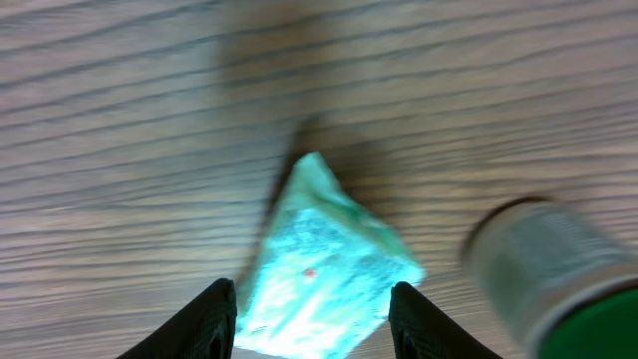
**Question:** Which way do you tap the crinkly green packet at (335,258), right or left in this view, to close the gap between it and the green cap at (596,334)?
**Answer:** right

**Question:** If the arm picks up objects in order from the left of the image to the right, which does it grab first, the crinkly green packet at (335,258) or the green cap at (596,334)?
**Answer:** the crinkly green packet

